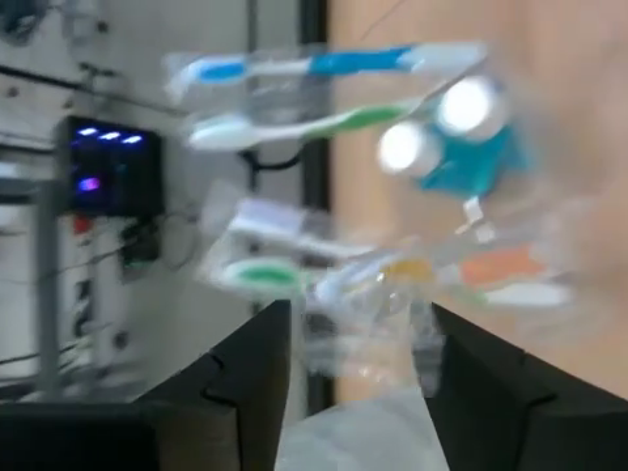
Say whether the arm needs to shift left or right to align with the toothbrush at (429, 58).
I'm going with right.

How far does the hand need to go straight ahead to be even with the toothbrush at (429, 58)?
It's 6.1 in.

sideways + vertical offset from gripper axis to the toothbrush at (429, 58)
Shift 2.2 in to the right and 2.8 in up.

